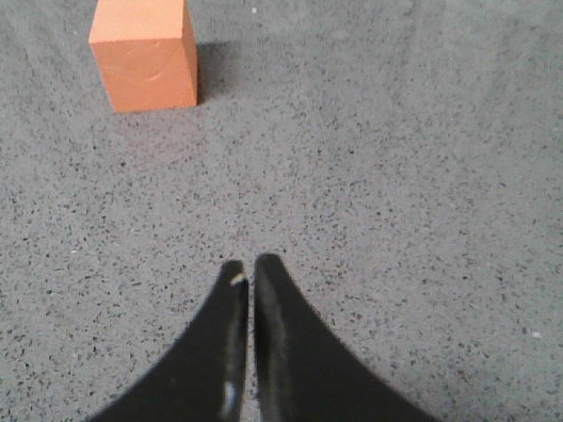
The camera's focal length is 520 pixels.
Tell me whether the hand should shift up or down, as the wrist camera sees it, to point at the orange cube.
Up in the wrist-cam view.
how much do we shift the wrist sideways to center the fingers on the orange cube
Estimate: 2.9 inches to the left.
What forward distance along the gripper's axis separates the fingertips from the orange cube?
Approx. 9.5 inches.
